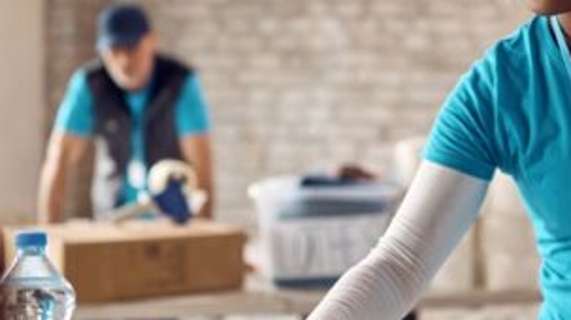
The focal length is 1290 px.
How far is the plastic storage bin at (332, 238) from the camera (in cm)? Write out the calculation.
Edges: (247, 194), (400, 194)
Real span ~ 37.5 cm
Span in the image = 400 - 247 = 153 px
Distance = focal length * real span / span in the image = 1290 * 37.5 / 153 = 316.2 cm
